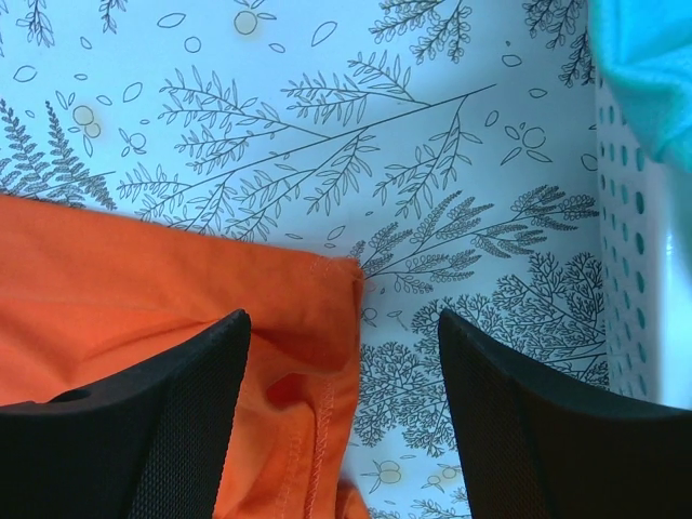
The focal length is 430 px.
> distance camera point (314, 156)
Point (314, 156) sits 6.7 inches from the camera.
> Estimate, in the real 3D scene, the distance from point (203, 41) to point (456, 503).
The vector from point (203, 41) to point (456, 503) has a length of 9.6 inches.
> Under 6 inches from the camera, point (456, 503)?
no
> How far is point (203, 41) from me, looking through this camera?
The distance from the camera to point (203, 41) is 6.3 inches.
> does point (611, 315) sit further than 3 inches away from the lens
yes
